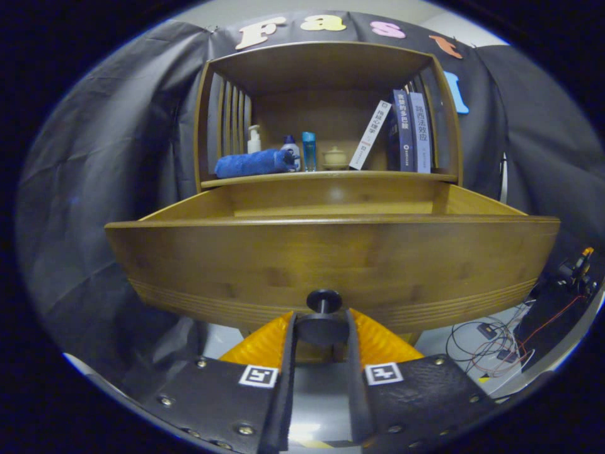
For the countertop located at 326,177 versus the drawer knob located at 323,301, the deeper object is the countertop.
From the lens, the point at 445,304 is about 140 millimetres away.
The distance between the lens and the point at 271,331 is 109 millimetres.
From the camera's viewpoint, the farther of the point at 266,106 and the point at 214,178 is the point at 266,106.
